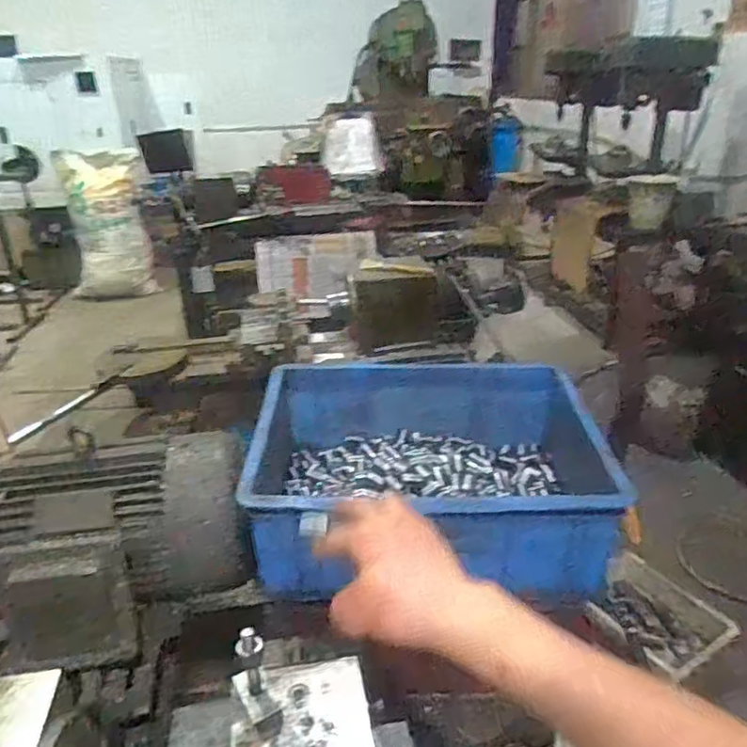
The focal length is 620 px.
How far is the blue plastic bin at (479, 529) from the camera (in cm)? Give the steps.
Edge pixels: (236, 489), (635, 489)
Actual size ≈ 49.9 cm
Apparent size = 635 - 236 = 399 px
Distance = focal length × actual size / apparent size = 620 × 49.9 / 399 = 77.5 cm
